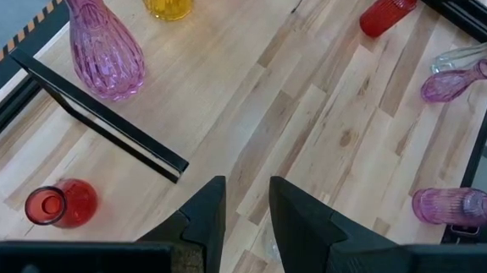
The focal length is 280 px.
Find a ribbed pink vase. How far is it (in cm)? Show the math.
Location: (107, 51)
Edges: (71, 47), (127, 30)
Span in pixels = sqrt((127 - 71)^2 + (47 - 30)^2) = 59 px
Real span: about 5.0 cm
Depth = focal length * real span / span in pixels = 280 * 5.0 / 59 = 23.7 cm
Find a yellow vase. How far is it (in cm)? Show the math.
Location: (168, 0)
Edges: (145, 3), (192, 3)
Span in pixels = 192 - 145 = 47 px
Real span: about 5.5 cm
Depth = focal length * real span / span in pixels = 280 * 5.5 / 47 = 32.8 cm
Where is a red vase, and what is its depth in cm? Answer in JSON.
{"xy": [61, 203], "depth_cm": 31.3}
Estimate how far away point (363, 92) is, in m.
0.540
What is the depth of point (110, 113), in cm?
26.6
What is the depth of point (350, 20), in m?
0.573
